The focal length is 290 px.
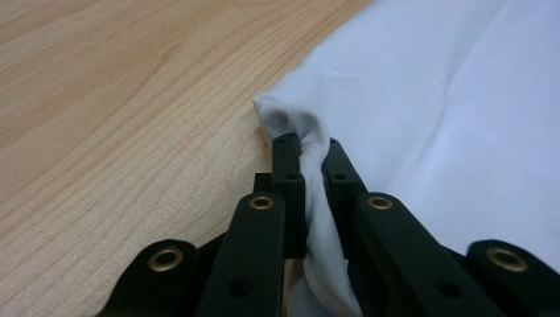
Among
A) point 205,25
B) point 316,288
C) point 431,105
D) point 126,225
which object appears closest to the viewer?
point 316,288

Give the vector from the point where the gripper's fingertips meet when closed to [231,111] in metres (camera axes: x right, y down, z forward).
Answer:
(-0.031, -0.028, 0.013)

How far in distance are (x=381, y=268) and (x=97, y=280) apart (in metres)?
0.09

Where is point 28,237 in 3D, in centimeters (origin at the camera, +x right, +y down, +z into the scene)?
(-8.6, 2.7, 9.7)

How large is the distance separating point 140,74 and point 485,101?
0.16 m

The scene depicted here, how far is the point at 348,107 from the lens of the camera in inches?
4.57

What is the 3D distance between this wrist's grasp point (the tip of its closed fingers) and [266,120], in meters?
0.03

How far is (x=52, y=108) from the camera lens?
0.12 m

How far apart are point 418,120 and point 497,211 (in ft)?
0.14

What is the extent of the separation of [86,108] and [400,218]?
129 mm

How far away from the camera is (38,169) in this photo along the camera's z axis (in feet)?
0.35

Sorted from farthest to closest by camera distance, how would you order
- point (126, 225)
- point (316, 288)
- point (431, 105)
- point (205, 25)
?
1. point (205, 25)
2. point (431, 105)
3. point (126, 225)
4. point (316, 288)

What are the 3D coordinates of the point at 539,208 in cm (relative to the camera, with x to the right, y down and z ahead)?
(9.2, 1.7, 10.1)

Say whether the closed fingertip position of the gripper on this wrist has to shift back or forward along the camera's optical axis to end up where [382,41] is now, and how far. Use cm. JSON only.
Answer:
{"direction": "forward", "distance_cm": 2.0}

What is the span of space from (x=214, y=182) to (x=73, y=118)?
67 millimetres

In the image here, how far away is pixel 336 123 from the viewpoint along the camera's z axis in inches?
4.39

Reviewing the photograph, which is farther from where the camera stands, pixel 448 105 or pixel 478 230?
pixel 448 105

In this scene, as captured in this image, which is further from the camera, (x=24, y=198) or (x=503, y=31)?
(x=503, y=31)

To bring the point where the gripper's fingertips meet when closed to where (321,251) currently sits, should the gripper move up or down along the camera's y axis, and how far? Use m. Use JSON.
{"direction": "down", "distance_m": 0.017}

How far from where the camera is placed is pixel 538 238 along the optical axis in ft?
0.32

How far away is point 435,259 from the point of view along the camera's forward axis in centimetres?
5.4

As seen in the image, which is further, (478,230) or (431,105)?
(431,105)

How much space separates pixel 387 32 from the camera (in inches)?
5.36

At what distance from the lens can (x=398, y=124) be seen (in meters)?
0.11

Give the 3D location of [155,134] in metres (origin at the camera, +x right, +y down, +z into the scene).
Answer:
(-0.052, -0.010, 0.118)

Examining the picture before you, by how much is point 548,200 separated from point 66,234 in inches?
6.73

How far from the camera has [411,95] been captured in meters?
0.12
